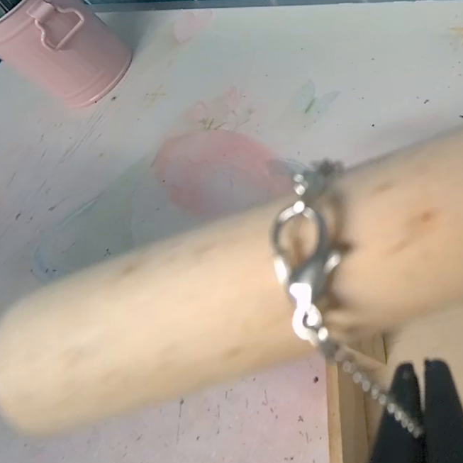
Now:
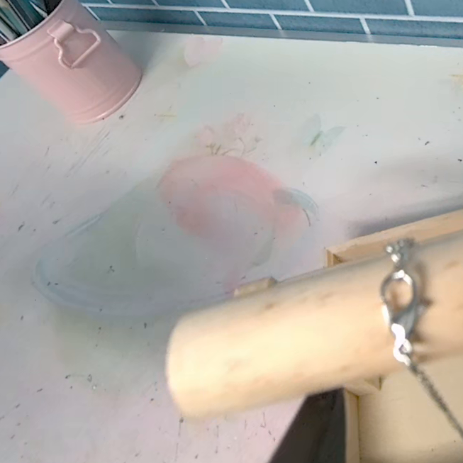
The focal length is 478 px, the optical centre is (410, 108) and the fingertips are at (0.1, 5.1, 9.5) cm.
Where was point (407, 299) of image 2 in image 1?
[312, 245]
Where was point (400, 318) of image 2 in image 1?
[301, 274]
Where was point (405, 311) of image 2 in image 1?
[308, 263]
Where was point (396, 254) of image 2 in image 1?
[305, 182]
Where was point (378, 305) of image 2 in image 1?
[270, 258]
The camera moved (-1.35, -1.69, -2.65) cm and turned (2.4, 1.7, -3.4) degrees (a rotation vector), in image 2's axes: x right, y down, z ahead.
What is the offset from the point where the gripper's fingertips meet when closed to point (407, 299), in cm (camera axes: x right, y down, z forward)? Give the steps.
In image 1: (312, 245)
Lens distortion: small
Corrected for the turn = (312, 245) rotated by (-2.4, -1.7, 3.4) degrees = (287, 261)
Shift in x = 287 − 407 = -120 px
Pixels from centre = 287 − 410 = -123 px
Depth = (focal length × move right − pixels from centre × move ahead) / shift = (478 × (-1.35) − (-123) × (-2.65)) / (-120) = (-645.3 − 325.95) / (-120) = -971.25 / (-120) = 8.1 cm
Right of the camera ≈ -0.1 cm
Down from the camera ≈ 3.0 cm
Offset = (right, down, depth) − fingertips = (-0.1, 3.0, 8.1) − (0.1, 5.1, 9.5) = (-0.2, -2.1, -1.4) cm
Would the fingertips close on that exact spot? no
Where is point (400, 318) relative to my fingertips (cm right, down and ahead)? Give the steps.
In image 1: (301, 274)
Lens distortion: small
Corrected for the turn = (301, 274) rotated by (-2.4, -1.7, 3.4) degrees = (274, 291)
Shift in x = 274 − 400 = -126 px
Pixels from centre = 274 − 410 = -136 px
Depth = (focal length × move right − pixels from centre × move ahead) / shift = (478 × (-1.35) − (-136) × (-2.65)) / (-126) = (-645.3 − 360.4) / (-126) = -1005.7 / (-126) = 8.0 cm
Right of the camera ≈ -0.2 cm
Down from the camera ≈ 3.2 cm
Offset = (right, down, depth) − fingertips = (-0.2, 3.2, 8.0) − (0.1, 5.1, 9.5) = (-0.3, -1.9, -1.5) cm
Would the fingertips close on that exact spot? no
